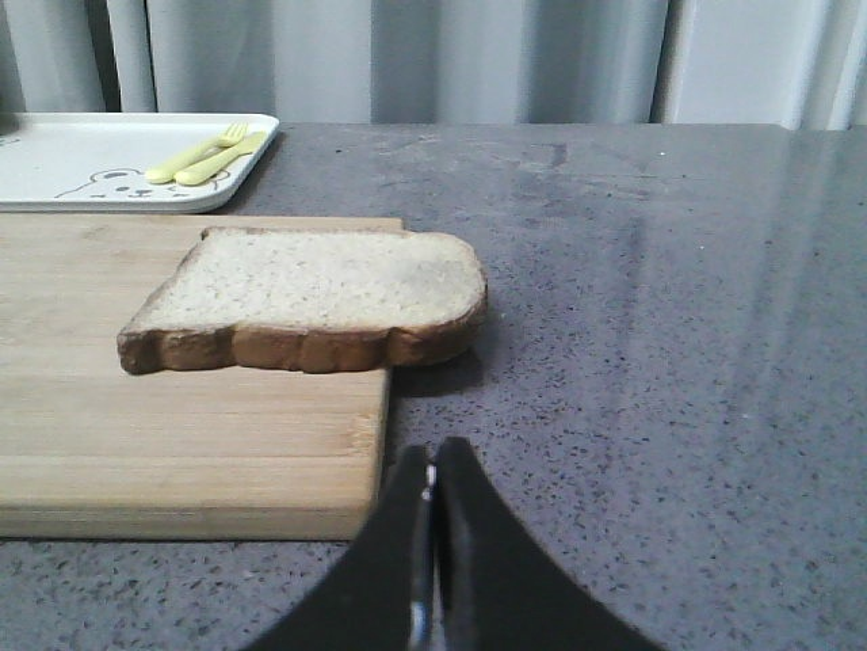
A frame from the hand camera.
How far is the bread @ 304,299 displaced sideways from the gripper fingers in m? Positive means right.
-0.056

How far is the cutting board @ 164,434 displaced sideways from the gripper fingers in m? Positive means right.
-0.092

In the approach direction, what's the distance between the fingertips and the bread @ 304,299 in m?
0.161

How far ahead of the fingertips, along the approach axis, is the cutting board @ 164,434 in m?
0.096

